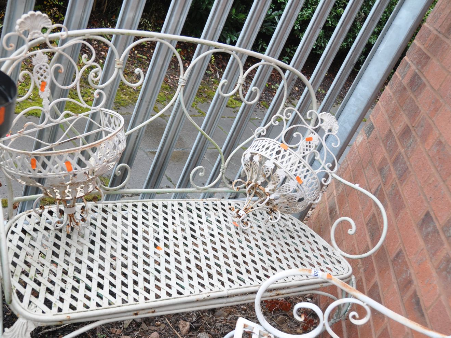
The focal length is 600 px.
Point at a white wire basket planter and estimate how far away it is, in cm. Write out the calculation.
Location: (66, 159)
Endpoints: (10, 178), (125, 137)
Span in the image = √((125 - 10)² + (178 - 137)²) = 122 px
Actual span ≈ 32.8 cm
Distance from the camera = focal length · actual span / span in the image = 600 · 32.8 / 122 = 161.3 cm
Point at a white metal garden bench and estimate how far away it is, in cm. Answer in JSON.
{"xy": [148, 227], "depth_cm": 184.4}
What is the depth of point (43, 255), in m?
1.635
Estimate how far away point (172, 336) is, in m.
1.949
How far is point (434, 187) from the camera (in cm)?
164.6
